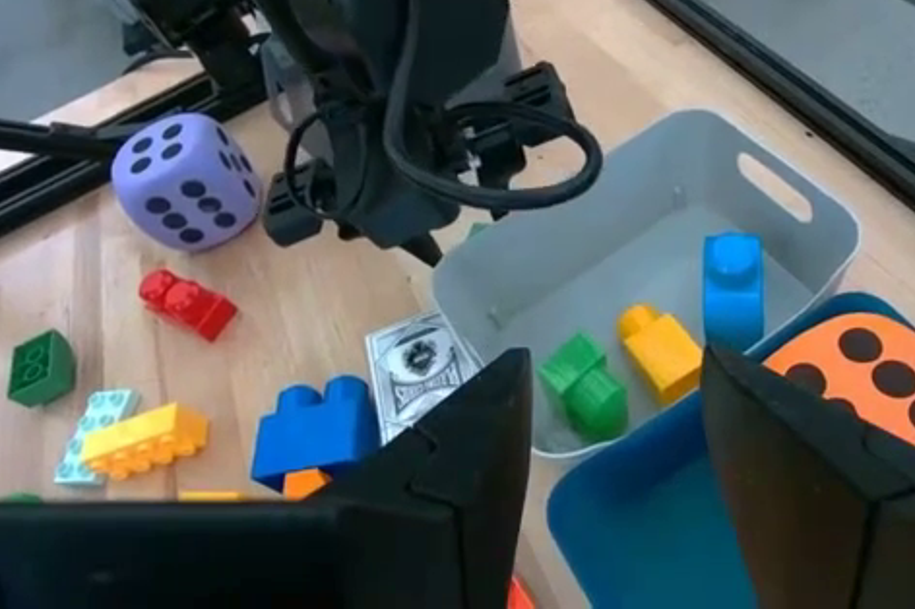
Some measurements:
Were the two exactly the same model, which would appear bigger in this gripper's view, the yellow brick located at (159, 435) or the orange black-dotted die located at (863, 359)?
The orange black-dotted die.
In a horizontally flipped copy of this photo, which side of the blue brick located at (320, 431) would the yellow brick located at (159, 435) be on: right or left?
Right.
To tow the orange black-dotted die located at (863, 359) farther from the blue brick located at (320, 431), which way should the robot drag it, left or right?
Right.
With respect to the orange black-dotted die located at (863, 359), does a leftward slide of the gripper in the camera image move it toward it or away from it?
Away from it.
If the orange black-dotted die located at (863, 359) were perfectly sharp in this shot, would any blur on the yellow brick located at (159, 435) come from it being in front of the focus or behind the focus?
Behind the focus.
